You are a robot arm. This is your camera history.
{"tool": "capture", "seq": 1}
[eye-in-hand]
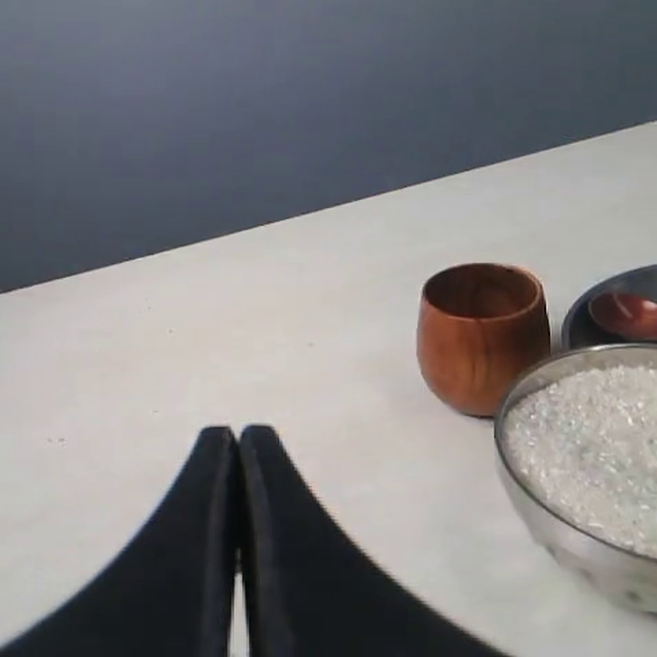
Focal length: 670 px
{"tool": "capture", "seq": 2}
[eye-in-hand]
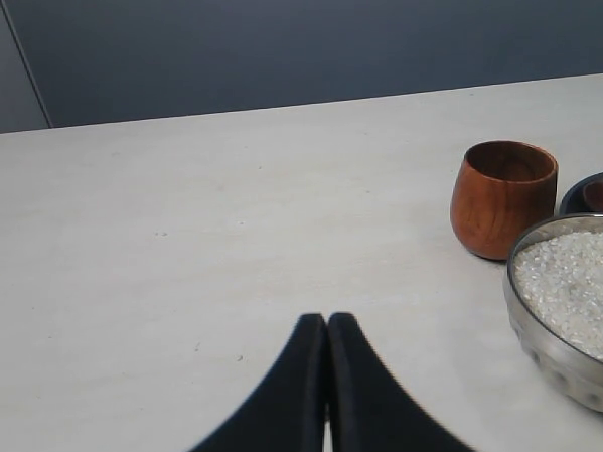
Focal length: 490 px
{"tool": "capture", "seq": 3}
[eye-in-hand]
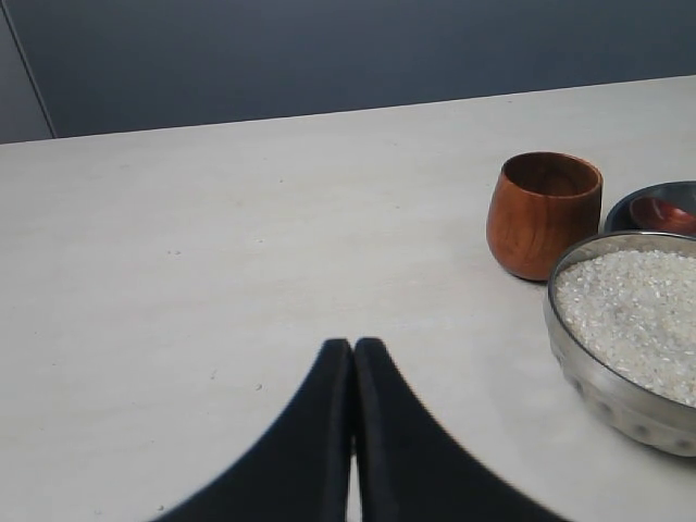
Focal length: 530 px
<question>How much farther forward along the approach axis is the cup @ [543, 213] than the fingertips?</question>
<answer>Around 23.5 centimeters to go.</answer>
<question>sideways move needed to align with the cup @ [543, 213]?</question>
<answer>Around 12.7 centimeters right.</answer>
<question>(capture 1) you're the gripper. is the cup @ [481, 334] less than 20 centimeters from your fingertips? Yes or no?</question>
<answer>no</answer>
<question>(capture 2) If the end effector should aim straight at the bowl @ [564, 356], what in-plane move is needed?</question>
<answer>The move is 12.0 centimeters right and 8.0 centimeters down.</answer>
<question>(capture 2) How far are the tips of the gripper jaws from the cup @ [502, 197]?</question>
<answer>My estimate: 27.0 centimeters.</answer>
